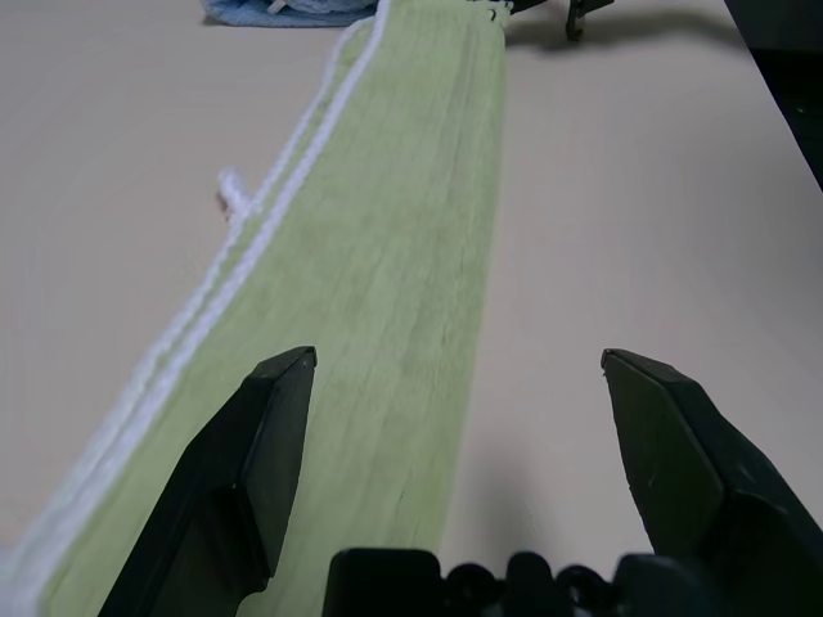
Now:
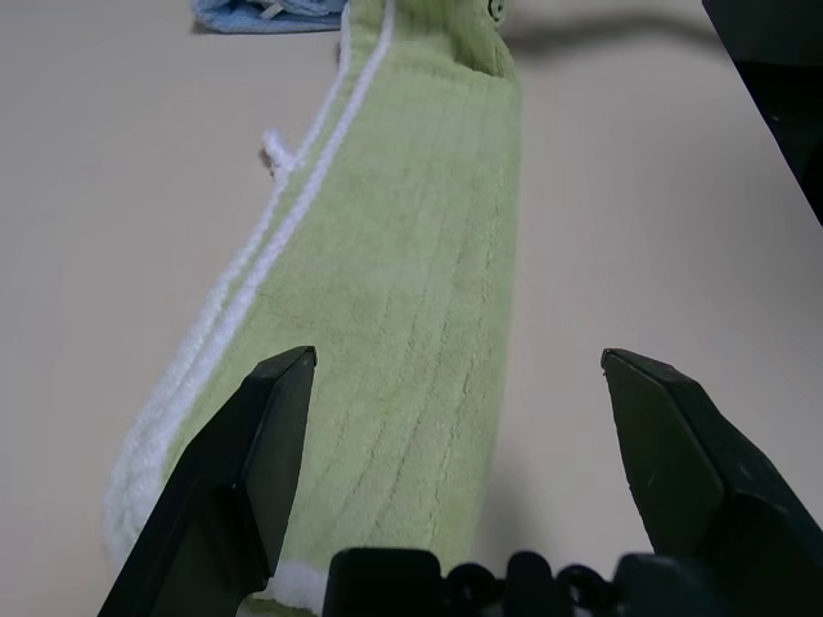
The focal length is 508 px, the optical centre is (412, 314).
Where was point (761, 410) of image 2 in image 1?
hidden
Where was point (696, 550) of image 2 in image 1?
on the gripper
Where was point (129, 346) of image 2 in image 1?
[55, 415]
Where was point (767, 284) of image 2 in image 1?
[792, 368]
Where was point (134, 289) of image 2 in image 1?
[73, 344]
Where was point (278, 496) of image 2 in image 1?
on the gripper
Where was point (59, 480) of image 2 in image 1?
out of view
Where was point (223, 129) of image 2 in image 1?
[199, 149]
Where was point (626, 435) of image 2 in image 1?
on the gripper
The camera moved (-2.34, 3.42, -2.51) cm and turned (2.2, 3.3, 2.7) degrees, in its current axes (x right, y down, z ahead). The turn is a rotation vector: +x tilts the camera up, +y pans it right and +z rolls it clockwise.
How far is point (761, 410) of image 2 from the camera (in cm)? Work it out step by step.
In image 1: hidden, so can't triangulate
Depth: about 17.8 cm
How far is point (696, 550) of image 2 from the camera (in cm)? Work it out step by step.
In image 1: it moves with the camera, so can't triangulate
Depth: about 7.8 cm
